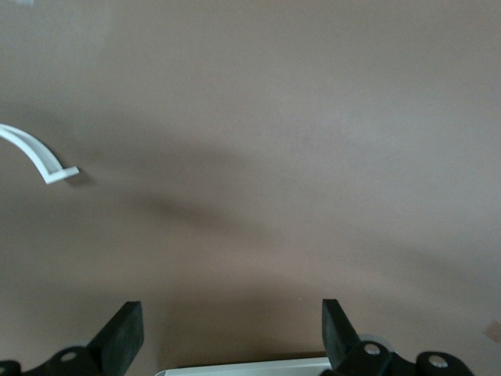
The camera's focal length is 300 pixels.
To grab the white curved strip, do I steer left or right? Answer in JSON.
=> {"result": "left"}
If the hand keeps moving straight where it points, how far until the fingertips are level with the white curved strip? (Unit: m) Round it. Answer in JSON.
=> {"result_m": 0.17}
